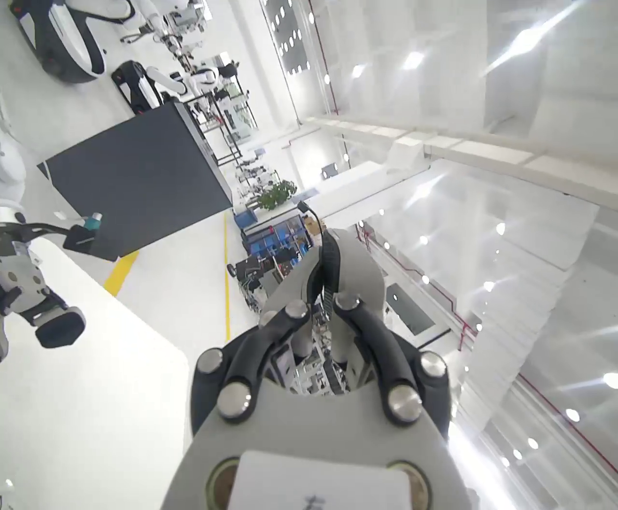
i need the depth for the point at 284,175
In m, please.
~6.88 m
The point at 378,83 is how far from the camera? In m, please.
~4.66 m
Check which of the point at 557,289 and the point at 439,246 is farther from the camera.
the point at 439,246
Guess how far the point at 235,289 is from the lens. In m, please.
~4.08 m
Need depth of the point at 158,309 from the camera. In m, please.
~1.84 m
